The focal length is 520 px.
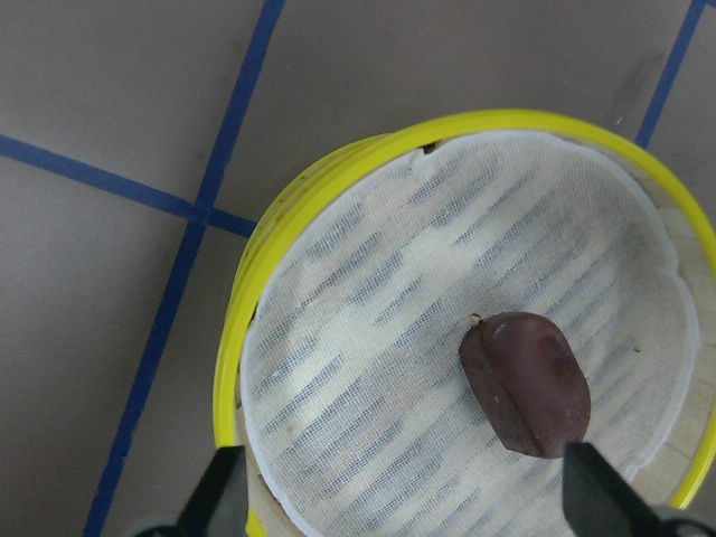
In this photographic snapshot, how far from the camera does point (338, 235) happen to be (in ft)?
0.712

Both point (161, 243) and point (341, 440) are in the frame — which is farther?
point (161, 243)

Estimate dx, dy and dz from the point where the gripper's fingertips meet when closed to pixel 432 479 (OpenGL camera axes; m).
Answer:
(0.021, -0.043, -0.086)

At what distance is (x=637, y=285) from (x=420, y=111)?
15.1 centimetres

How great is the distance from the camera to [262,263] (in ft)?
0.604

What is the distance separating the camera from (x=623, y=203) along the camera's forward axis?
0.231 metres

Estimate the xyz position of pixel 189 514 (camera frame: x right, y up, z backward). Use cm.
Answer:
(-3.7, -5.3, -11.1)

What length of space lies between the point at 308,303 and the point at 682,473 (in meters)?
0.191

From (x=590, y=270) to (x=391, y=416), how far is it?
117mm

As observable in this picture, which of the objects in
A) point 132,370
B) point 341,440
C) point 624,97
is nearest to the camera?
point 341,440

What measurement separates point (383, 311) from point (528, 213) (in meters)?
0.080

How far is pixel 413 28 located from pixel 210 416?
256 mm

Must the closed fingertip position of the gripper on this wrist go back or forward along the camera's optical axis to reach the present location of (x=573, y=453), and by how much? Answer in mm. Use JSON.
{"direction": "back", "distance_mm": 21}

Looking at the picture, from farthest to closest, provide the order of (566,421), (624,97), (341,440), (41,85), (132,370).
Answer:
1. (624,97)
2. (132,370)
3. (41,85)
4. (341,440)
5. (566,421)

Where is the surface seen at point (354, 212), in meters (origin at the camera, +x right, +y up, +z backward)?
(-0.004, 0.023, -0.215)

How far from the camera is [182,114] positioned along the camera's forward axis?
11.01 inches

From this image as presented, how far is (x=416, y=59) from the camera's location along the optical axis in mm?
300

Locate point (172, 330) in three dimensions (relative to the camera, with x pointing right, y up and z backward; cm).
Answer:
(-10.9, -3.6, -29.6)

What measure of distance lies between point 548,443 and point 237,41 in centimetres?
25.1

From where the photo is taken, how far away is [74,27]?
26.3 centimetres

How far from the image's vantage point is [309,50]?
0.944 feet

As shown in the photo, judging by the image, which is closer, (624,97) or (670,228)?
(670,228)

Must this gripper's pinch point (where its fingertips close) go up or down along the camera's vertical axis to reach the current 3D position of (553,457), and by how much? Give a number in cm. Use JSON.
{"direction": "down", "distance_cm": 1.9}

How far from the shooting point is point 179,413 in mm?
303

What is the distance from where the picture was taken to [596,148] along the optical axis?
0.674ft

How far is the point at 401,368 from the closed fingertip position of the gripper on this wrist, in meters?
0.077

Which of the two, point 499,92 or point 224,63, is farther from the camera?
point 499,92
